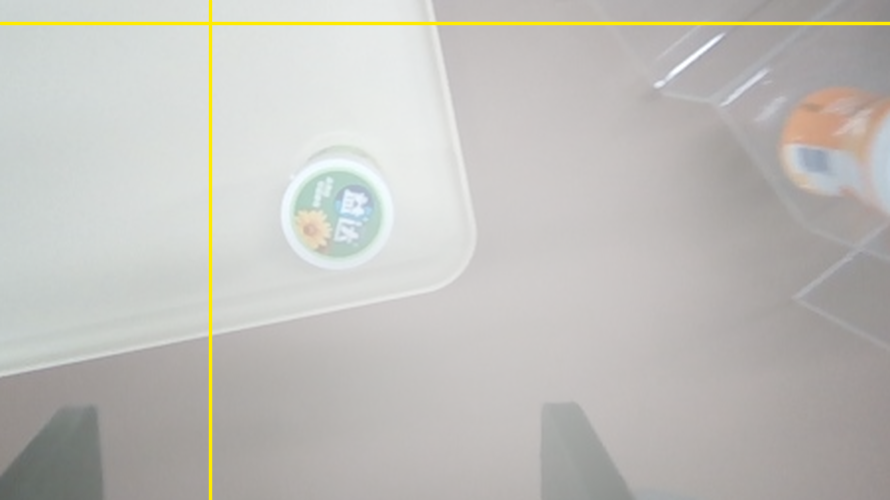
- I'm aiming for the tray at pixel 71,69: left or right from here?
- Left
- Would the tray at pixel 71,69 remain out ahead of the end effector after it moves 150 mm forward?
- Yep
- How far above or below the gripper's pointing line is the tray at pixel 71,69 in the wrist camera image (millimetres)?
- Up by 63 mm
